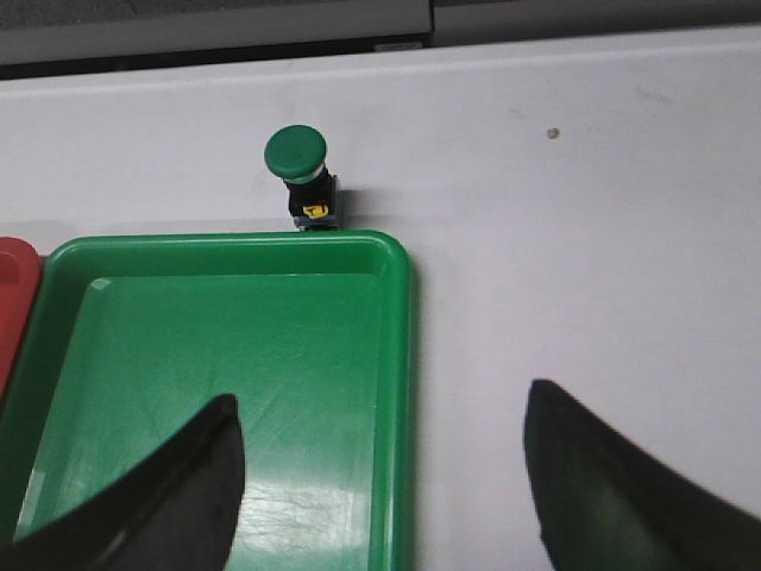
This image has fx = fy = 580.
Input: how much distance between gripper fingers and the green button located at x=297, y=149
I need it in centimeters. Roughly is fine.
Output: 26
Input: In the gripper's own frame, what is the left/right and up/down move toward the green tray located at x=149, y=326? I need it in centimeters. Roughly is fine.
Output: left: 16 and down: 10
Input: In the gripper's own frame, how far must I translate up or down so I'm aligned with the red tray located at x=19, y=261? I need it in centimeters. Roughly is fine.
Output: down: 6
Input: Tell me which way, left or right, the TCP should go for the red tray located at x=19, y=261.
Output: left
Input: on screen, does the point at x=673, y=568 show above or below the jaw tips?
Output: below
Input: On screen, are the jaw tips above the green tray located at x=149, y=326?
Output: no
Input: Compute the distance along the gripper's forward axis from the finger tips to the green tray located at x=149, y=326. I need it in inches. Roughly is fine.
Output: 10
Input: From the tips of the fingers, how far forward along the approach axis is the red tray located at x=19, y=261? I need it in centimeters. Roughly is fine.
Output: 27
